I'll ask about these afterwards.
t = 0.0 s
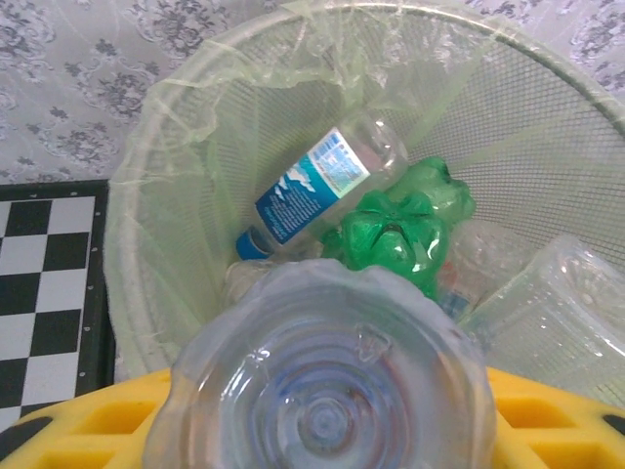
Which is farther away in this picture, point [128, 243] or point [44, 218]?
point [44, 218]
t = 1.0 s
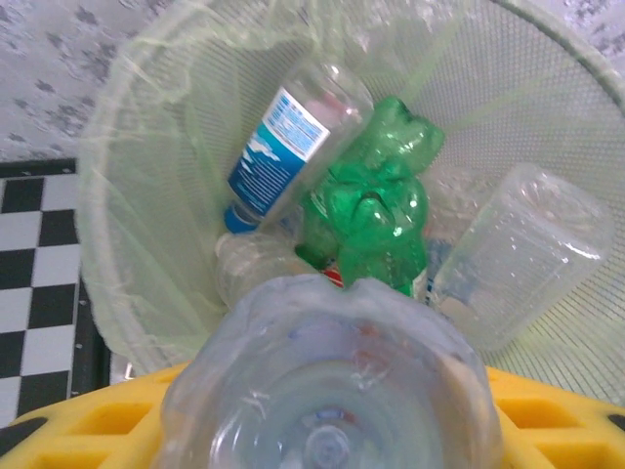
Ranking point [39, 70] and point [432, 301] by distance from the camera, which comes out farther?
point [39, 70]
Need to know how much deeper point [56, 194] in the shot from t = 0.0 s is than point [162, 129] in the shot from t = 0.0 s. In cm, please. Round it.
approximately 24 cm
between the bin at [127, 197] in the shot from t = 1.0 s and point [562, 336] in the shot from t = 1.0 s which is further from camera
point [562, 336] in the shot from t = 1.0 s
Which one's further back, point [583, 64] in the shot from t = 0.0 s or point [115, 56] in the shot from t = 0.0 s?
point [583, 64] in the shot from t = 0.0 s
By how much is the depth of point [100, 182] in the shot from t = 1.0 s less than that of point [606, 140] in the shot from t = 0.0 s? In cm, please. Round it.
7 cm
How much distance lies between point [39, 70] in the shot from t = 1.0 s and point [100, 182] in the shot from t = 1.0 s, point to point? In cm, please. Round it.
approximately 24 cm
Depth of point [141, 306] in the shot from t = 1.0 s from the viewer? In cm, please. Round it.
approximately 13 cm
